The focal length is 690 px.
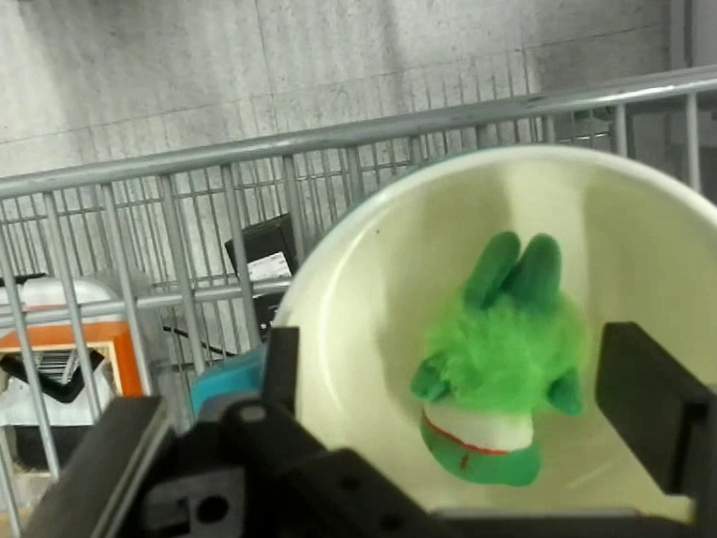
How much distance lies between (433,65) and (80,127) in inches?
20.02

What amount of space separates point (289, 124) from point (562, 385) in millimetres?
830

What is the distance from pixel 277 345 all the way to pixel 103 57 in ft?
3.069

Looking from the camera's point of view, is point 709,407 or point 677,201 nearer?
point 709,407

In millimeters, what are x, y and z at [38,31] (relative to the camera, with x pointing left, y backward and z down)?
(447, -958, -332)

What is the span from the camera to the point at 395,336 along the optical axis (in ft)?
0.716

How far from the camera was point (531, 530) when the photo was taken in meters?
0.094

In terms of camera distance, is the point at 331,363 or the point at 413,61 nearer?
the point at 331,363

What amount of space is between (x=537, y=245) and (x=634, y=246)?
0.026m

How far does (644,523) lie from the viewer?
0.316ft

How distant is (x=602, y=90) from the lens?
0.689 feet

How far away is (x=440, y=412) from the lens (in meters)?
0.200

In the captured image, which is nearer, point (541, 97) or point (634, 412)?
point (634, 412)

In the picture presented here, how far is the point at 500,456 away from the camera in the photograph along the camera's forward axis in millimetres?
195

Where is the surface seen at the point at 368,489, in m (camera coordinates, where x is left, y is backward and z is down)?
(-0.001, -0.092, 0.030)

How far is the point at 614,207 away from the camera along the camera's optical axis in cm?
18.6

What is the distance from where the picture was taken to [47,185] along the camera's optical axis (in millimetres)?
225

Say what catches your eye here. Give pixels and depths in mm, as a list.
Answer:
- green plush toy (509, 354): 189 mm
- white pot (671, 231): 178 mm
